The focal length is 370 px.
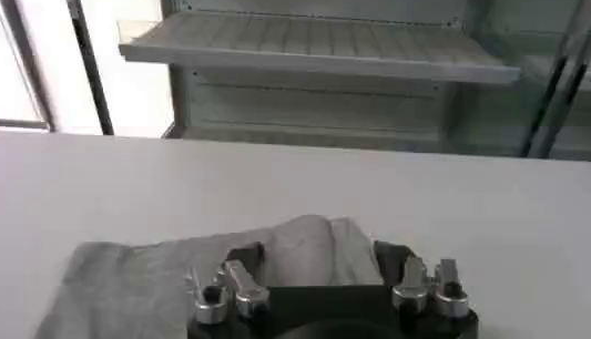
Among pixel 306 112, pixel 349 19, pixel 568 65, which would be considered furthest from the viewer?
pixel 306 112

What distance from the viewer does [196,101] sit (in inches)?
50.70

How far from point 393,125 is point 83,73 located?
4.133ft

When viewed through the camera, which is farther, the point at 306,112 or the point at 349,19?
the point at 306,112

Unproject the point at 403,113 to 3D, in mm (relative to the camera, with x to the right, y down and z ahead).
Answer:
(370, -191, 1248)

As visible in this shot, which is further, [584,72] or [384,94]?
[384,94]

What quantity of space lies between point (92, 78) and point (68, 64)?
0.926 meters

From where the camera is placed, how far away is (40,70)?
1.557 m

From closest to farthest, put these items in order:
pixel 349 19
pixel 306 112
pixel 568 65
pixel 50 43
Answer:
pixel 568 65 → pixel 349 19 → pixel 306 112 → pixel 50 43

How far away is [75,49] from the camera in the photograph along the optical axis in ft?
4.874

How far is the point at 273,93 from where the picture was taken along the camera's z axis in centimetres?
125.1

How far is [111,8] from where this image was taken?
137.0 centimetres

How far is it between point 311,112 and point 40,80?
1.174 meters

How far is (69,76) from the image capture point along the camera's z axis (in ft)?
5.111

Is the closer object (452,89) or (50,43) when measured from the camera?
(452,89)

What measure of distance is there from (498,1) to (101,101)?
3.361ft

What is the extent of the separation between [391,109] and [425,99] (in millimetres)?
113

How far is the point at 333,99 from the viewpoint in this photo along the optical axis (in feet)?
4.076

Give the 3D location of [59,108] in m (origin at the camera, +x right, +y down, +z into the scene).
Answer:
(-1.036, -0.269, 1.653)

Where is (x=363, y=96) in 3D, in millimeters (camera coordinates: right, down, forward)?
(228, -242, 1228)

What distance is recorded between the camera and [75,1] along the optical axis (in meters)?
0.707

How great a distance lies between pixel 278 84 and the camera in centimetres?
123.2

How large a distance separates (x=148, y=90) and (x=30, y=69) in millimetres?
488
